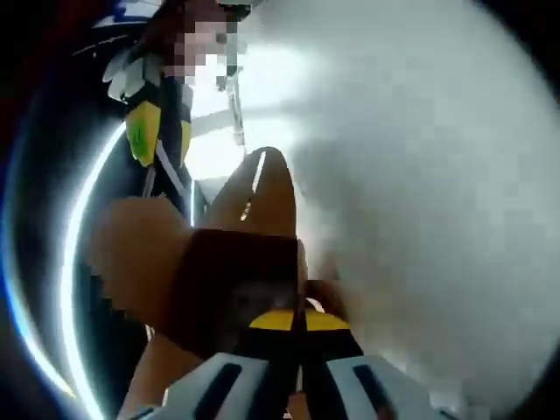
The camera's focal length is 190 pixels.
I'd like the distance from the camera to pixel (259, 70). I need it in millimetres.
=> Estimated at 206 millimetres.
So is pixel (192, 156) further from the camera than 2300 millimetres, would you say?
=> yes
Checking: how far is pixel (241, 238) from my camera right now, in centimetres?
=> Estimated at 12.4 centimetres.
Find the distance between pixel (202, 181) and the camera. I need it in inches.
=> About 191.2 inches.
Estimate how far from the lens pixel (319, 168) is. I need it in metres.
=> Roughly 0.114 metres.
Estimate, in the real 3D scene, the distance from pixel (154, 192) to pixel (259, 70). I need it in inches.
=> The distance is about 164.3 inches.
